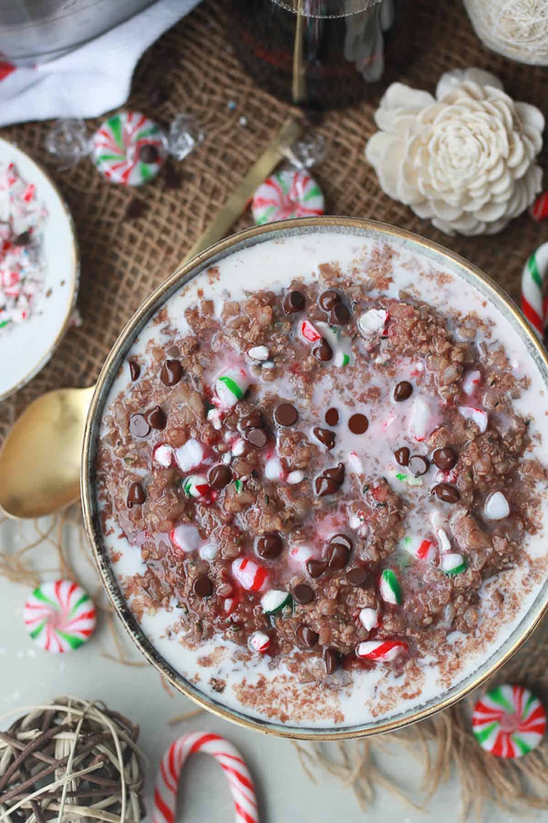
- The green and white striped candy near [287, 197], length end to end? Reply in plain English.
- Looks like 24 millimetres.
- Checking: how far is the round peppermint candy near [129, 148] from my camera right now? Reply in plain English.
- Approximately 435 millimetres.
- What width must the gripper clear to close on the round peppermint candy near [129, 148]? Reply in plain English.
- Looks like 25 millimetres.
